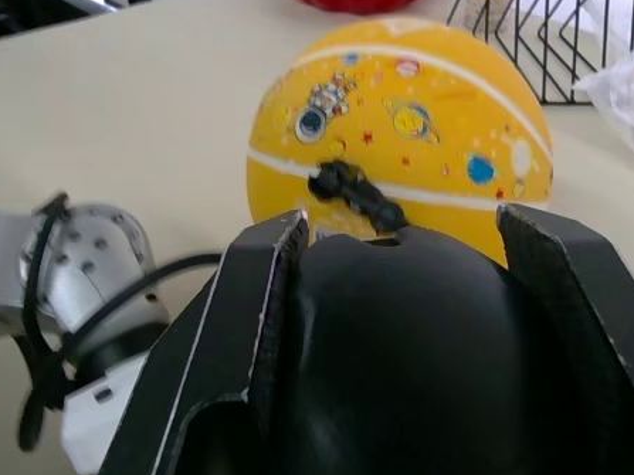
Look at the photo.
As the crow flies, the point at 613,149 to the ball at 399,139 is 30.2 centimetres.
Seen from the camera, of the point at 613,149 and the point at 458,63 the further one is the point at 613,149.
The distance from the camera to the ball at 399,139 is 25.8 centimetres.
The picture puts the point at 319,88 at a depth of 27.5 centimetres.
Along the camera's viewing axis, the point at 607,20 is 66.0 centimetres out.
